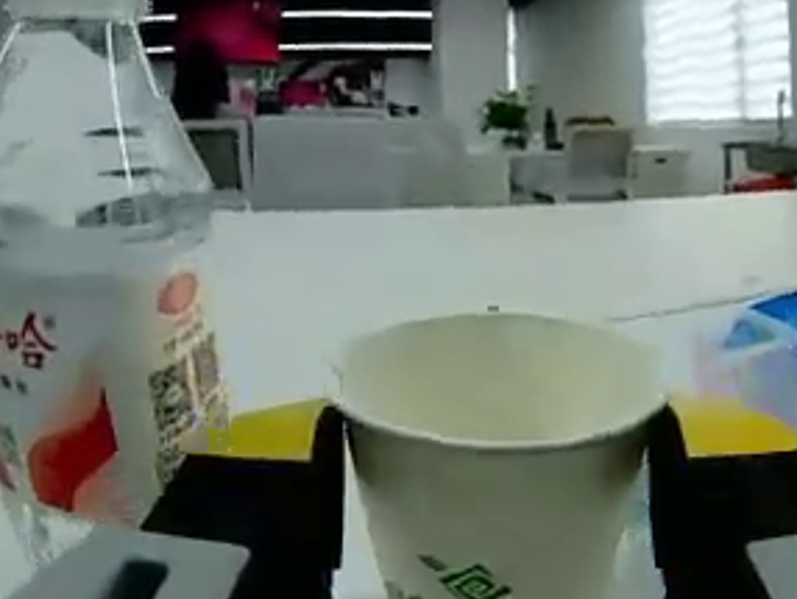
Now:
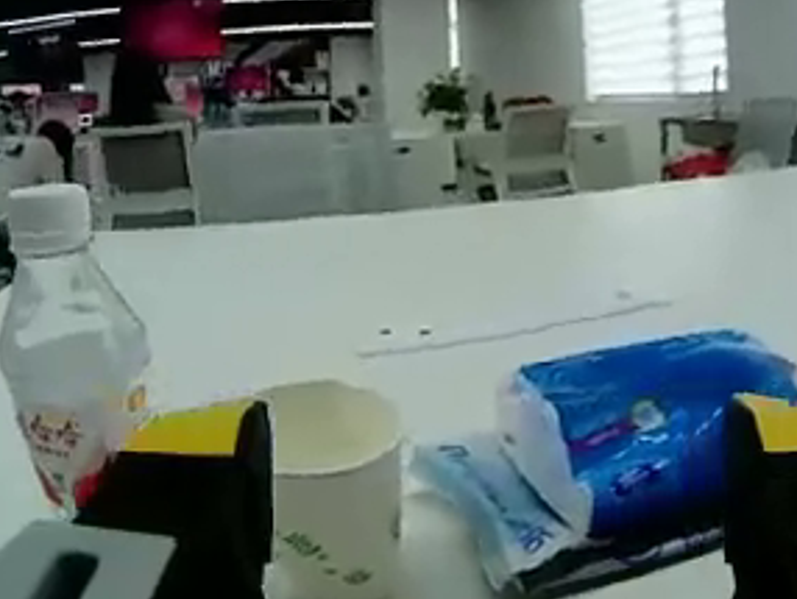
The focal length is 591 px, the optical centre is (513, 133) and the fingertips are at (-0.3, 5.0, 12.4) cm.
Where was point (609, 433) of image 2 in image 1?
out of view
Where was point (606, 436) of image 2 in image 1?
out of view
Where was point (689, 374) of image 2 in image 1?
out of view
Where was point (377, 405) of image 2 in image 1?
[600, 345]
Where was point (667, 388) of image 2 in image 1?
out of view
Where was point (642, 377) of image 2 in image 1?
out of view
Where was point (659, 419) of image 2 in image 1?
out of view
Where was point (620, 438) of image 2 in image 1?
out of view
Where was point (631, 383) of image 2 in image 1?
out of view
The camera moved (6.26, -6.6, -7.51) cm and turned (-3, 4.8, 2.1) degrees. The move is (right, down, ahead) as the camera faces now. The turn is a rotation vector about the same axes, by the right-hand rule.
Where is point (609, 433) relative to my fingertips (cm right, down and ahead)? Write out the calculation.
In image 1: out of view, so can't triangulate
Depth by eye ≈ 23.5 cm
Right of the camera ≈ 4.3 cm
Down from the camera ≈ 13.3 cm
From the fingertips = (right, down, depth) − fingertips = (4.3, 13.3, 23.5) − (-0.3, 5.0, 12.4) = (4.6, 8.3, 11.1) cm
Between the fingers? no
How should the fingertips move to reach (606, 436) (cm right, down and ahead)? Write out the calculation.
In image 1: out of view, so can't triangulate
Depth by eye ≈ 23.3 cm
Right of the camera ≈ 4.1 cm
Down from the camera ≈ 13.3 cm
From the fingertips = (right, down, depth) − fingertips = (4.1, 13.3, 23.3) − (-0.3, 5.0, 12.4) = (4.4, 8.3, 10.9) cm
Between the fingers? no
